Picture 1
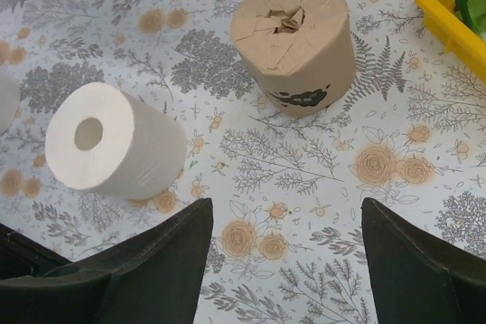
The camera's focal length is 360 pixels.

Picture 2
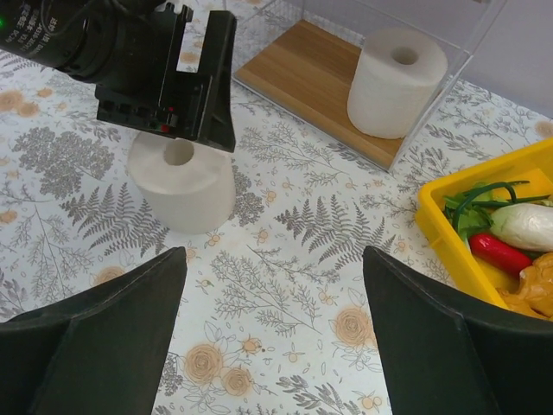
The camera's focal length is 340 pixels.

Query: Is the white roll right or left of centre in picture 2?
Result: right
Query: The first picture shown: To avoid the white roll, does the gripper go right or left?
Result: right
